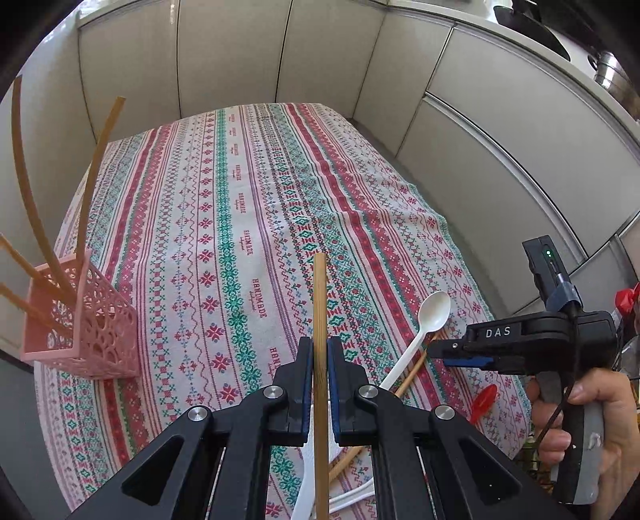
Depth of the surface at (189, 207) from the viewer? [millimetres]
282 mm.
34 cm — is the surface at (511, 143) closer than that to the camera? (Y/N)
N.
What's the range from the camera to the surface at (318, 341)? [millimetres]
117 mm.
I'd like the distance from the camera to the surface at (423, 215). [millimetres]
338 mm.
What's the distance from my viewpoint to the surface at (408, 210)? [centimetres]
34 cm.
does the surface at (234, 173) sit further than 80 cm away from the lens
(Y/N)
N.
